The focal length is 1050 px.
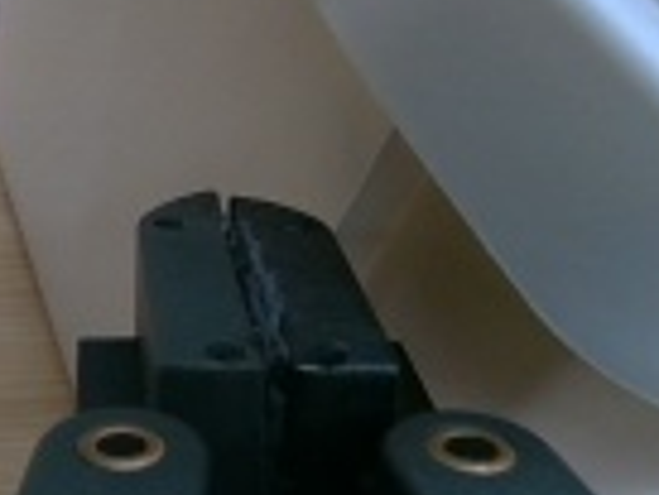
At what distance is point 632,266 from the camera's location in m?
0.075

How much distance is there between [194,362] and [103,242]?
0.102 m

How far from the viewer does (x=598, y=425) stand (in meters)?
0.089

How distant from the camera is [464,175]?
85mm

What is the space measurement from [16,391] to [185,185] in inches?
2.67

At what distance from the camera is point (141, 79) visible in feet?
0.521

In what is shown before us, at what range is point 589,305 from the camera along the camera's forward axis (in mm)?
78

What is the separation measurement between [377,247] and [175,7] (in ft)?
0.188

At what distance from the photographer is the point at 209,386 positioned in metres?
0.079

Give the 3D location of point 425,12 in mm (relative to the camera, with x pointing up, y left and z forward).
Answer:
(19, -7, 86)

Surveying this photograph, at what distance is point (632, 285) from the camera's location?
7.5 cm

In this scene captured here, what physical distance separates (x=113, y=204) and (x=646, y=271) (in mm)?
114

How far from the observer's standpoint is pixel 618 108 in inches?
2.91

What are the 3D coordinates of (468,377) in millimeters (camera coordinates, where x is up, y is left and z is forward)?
(-12, -12, 96)

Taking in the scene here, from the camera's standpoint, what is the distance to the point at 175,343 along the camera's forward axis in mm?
82

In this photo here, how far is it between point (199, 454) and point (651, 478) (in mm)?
41

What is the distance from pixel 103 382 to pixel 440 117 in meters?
0.036

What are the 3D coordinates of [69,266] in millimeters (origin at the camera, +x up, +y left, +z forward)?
(-4, 49, 190)
